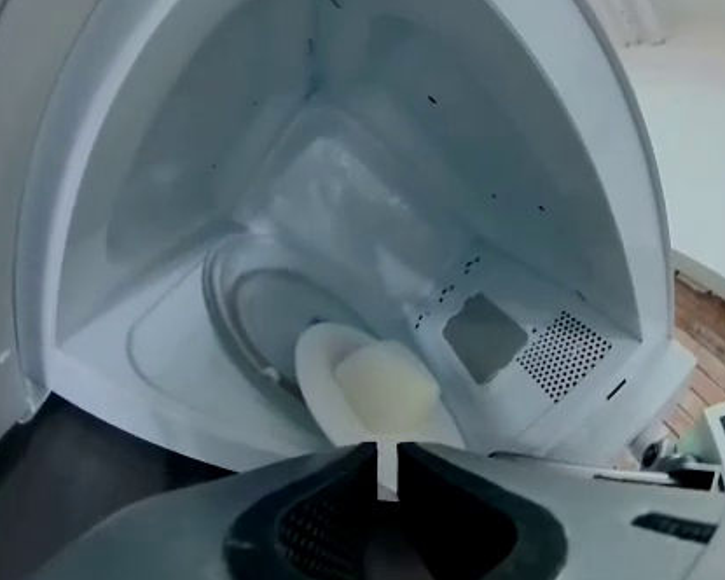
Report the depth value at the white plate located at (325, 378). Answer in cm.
15.7
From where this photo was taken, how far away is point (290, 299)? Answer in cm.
23.5
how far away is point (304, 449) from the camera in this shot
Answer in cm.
12.3
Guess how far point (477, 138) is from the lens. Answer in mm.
152
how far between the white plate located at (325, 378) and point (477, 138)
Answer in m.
0.182
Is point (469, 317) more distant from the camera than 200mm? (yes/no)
Yes.
